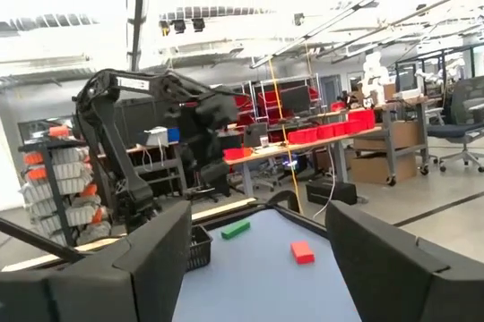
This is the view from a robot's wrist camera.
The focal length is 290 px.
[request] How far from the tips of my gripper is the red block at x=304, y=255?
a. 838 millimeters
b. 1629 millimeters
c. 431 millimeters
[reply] c
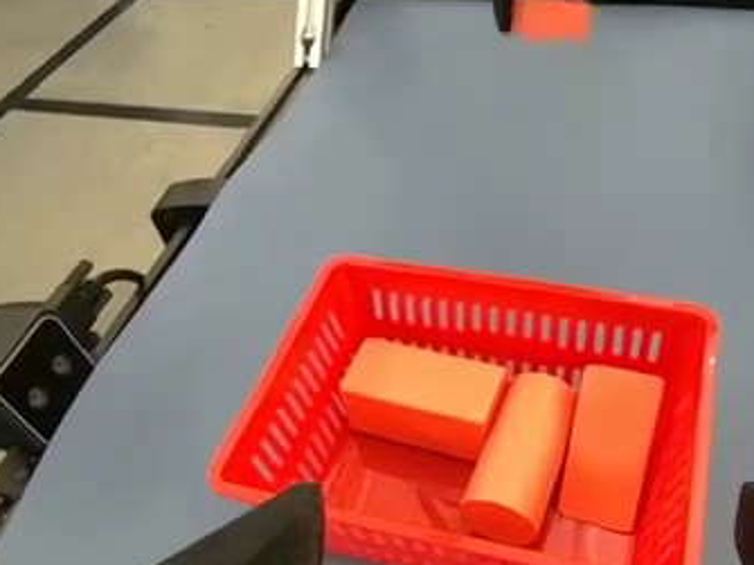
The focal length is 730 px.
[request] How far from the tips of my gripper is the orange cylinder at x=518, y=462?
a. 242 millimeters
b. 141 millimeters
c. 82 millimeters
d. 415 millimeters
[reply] b
